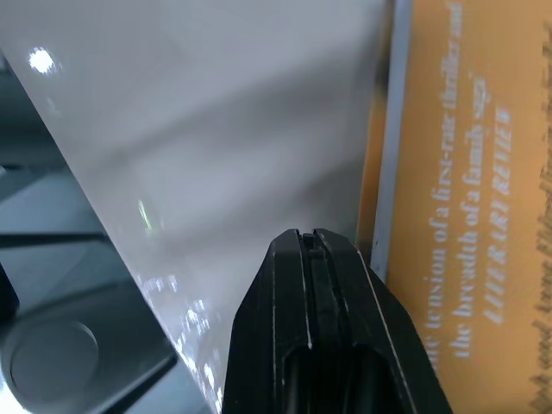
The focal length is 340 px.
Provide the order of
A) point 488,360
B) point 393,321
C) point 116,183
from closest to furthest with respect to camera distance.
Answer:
point 393,321, point 488,360, point 116,183

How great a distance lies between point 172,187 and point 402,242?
0.327 ft

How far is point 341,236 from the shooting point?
3.47 inches

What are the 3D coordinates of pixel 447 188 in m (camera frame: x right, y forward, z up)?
(0.049, 0.093, 0.005)

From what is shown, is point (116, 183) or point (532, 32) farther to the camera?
point (116, 183)

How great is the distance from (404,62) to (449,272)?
6.3 centimetres

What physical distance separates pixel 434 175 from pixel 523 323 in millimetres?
44

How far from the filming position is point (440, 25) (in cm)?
10.1

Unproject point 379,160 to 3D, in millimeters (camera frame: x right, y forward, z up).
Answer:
(35, 110, 15)

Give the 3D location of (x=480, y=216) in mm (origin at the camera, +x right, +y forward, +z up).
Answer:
(57, 91, -3)

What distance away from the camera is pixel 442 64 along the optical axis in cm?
10.0

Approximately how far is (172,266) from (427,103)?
11.3cm

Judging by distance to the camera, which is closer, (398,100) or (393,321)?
(393,321)

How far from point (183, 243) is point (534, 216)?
0.404 feet

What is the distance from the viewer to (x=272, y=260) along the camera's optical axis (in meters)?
0.073

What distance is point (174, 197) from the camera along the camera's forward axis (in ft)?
0.490

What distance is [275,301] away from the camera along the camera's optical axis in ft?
0.207

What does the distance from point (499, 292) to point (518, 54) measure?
0.071 metres

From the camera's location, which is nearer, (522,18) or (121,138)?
(522,18)

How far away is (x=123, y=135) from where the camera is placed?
0.154m

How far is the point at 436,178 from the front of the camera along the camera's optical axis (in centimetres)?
9.3

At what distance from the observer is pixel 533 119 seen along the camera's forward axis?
9.7 cm

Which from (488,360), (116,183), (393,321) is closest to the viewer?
(393,321)
